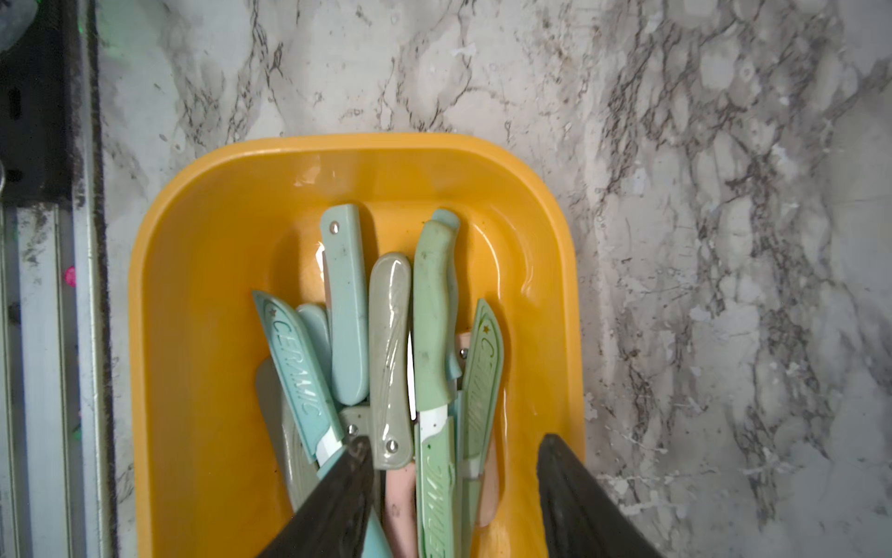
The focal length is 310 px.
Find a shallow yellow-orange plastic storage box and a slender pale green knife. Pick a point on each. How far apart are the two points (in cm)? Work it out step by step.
Shallow yellow-orange plastic storage box: pixel (230, 237), depth ≈ 14.5 cm
Slender pale green knife: pixel (435, 433), depth ≈ 15.3 cm
Offset in the image plane ≈ 13.0 cm
Depth offset = 15.3 − 14.5 = 0.8 cm
Total distance = √(offset in the image plane² + depth offset²) = √(13.0² + 0.8²) = 13.0 cm
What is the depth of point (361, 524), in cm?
8.7
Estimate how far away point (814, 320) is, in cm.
18.8
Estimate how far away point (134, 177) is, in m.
0.177
